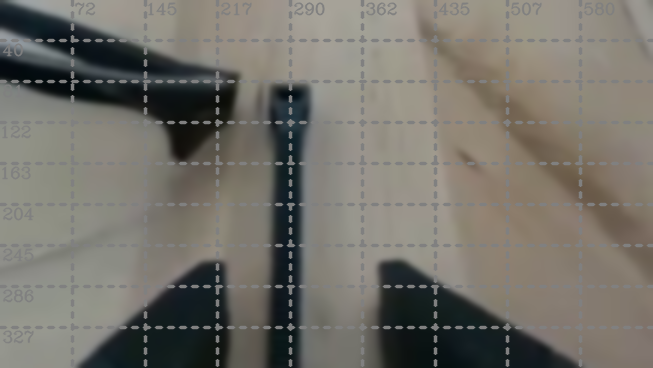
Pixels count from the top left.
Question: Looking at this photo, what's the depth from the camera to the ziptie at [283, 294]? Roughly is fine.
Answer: approx. 4in

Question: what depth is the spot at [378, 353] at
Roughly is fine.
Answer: approx. 4in

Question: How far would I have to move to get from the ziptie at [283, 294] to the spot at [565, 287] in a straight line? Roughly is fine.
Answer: approx. 2in

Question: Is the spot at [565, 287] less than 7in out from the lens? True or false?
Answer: true

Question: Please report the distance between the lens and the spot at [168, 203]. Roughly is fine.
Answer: approx. 5in

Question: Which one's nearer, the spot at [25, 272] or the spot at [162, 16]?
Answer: the spot at [25, 272]

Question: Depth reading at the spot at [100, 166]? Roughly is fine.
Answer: approx. 5in

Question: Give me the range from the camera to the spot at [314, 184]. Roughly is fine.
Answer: approx. 5in

